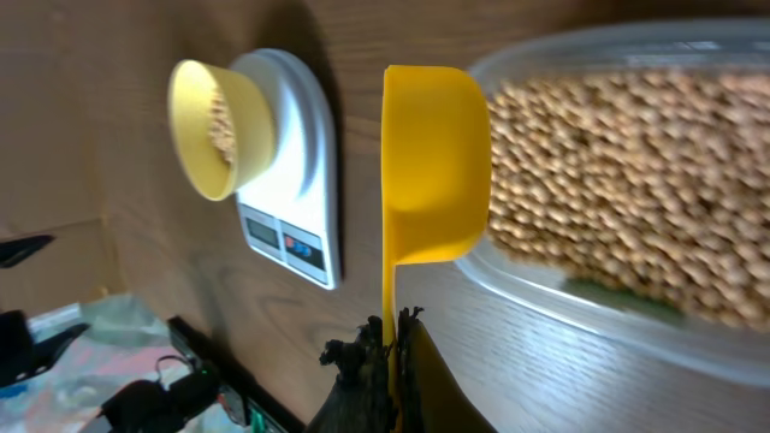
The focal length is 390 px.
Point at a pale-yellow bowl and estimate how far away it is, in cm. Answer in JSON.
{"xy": [207, 164], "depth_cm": 38.2}
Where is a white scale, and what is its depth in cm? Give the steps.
Position in the image: (286, 200)
Edge pixels: (280, 51), (291, 269)
Span in the image = √((291 − 280)² + (269 − 51)²) = 218 px
Actual span ≈ 21.9 cm
Distance = focal length × actual span ÷ span in the image = 390 × 21.9 ÷ 218 = 39.2 cm
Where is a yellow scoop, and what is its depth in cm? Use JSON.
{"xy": [437, 138], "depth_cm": 10.8}
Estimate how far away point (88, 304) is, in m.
0.999
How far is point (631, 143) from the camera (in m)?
0.164
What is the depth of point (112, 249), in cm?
100.5
